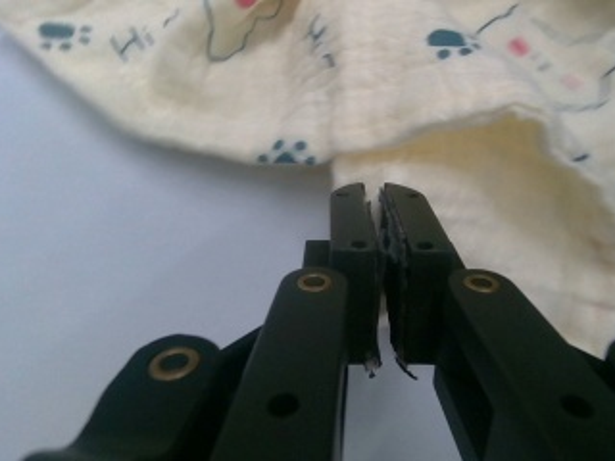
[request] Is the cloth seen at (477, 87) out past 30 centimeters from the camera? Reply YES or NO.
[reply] NO
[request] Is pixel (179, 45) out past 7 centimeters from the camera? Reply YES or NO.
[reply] YES
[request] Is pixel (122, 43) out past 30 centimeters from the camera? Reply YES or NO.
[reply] NO
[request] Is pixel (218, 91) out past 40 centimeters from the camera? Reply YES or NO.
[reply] NO
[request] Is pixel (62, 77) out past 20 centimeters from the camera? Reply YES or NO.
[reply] NO
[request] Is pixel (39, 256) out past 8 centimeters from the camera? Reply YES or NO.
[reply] YES
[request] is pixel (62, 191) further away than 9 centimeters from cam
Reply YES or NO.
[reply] YES
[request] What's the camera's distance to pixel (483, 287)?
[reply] 7.4 centimeters
